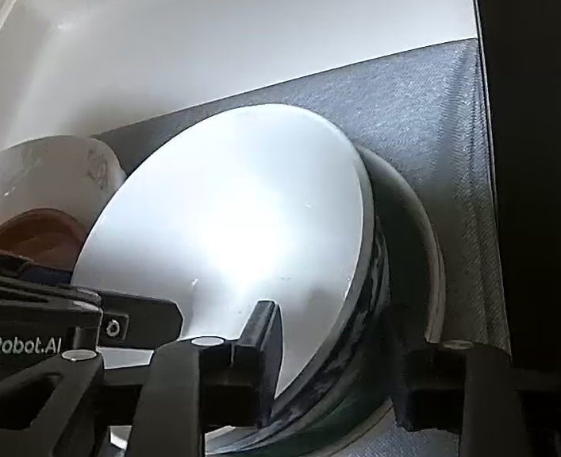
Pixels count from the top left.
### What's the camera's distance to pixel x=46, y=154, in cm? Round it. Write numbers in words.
Thirty-one centimetres.

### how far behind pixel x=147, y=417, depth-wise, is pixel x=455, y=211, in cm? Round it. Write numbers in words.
Fourteen centimetres.

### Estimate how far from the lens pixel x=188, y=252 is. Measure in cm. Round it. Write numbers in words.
Nineteen centimetres.

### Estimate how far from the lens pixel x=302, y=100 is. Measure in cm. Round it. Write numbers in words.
Twenty-eight centimetres.

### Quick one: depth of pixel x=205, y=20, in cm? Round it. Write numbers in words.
Thirty-seven centimetres.

